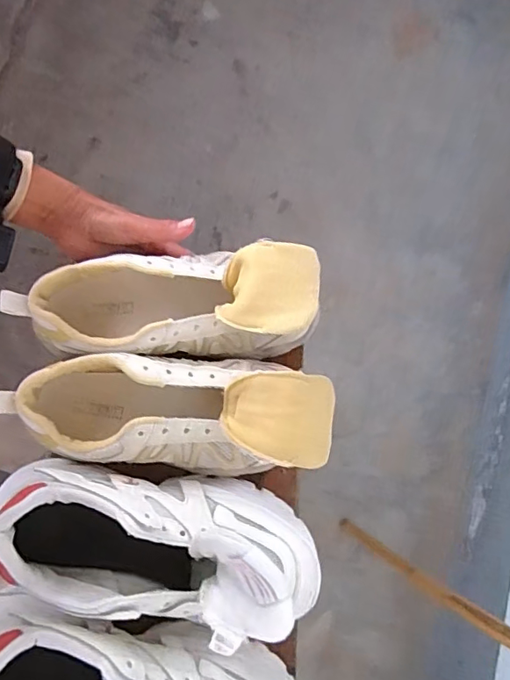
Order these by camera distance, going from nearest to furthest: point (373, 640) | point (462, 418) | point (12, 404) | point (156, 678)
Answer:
point (156, 678) < point (12, 404) < point (373, 640) < point (462, 418)

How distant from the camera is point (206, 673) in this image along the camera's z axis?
1.174ft

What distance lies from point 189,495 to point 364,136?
3.477 ft

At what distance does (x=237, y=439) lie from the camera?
1.288 feet

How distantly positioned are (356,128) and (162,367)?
1.032m

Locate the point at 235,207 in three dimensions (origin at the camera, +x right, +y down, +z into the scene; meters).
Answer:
(-0.039, -0.269, 1.086)

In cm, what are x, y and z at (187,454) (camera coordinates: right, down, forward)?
(-5.2, 8.9, 40.7)

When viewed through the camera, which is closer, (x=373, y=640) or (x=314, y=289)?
(x=314, y=289)

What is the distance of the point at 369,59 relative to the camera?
1.259 meters

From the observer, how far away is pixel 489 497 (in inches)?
35.21

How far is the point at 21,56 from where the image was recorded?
45.49 inches

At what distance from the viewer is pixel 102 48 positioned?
3.906 ft

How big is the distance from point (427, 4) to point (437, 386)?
3.030 feet

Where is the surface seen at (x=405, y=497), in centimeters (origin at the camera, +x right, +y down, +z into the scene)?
(27.2, 28.8, 95.5)

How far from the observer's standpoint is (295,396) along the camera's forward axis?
39.1 centimetres

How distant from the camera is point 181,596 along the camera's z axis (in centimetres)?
34.9

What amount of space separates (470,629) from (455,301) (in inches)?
22.82

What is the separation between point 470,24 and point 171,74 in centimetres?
72.6

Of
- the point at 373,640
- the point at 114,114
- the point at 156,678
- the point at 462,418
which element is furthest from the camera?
the point at 114,114

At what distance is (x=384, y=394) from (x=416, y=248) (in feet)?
1.027

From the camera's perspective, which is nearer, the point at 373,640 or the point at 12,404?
the point at 12,404

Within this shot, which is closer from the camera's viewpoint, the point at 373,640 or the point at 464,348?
the point at 373,640

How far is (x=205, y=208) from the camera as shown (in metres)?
1.100
